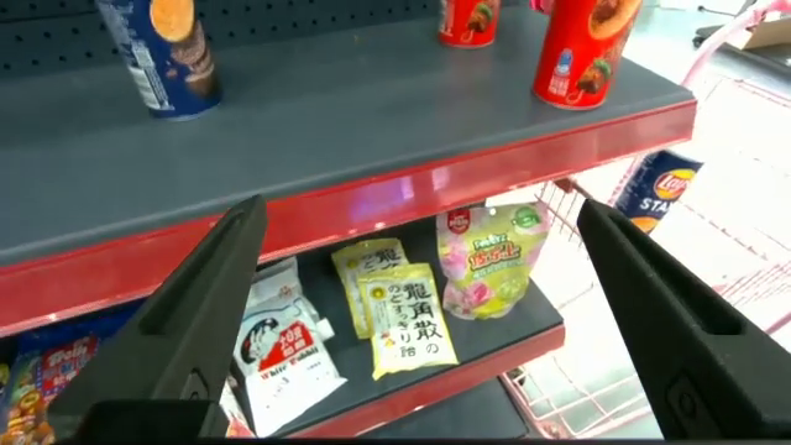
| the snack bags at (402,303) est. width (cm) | 11.6 |
